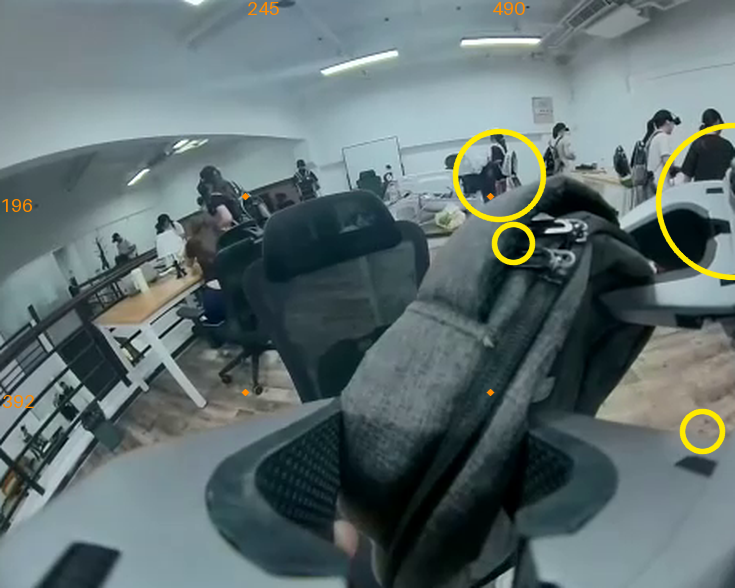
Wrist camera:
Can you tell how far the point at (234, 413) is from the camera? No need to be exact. Approximately 1.6 meters
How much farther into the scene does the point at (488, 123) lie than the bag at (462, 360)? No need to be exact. Approximately 4.0 meters
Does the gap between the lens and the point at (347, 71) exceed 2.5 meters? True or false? True
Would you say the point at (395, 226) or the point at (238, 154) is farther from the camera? The point at (238, 154)
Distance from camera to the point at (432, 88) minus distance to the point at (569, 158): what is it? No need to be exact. Approximately 0.9 meters
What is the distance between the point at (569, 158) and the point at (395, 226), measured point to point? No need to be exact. Approximately 4.7 meters
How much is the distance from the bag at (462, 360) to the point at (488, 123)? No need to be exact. Approximately 6.0 meters
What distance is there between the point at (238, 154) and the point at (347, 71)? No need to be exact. Approximately 3.2 meters
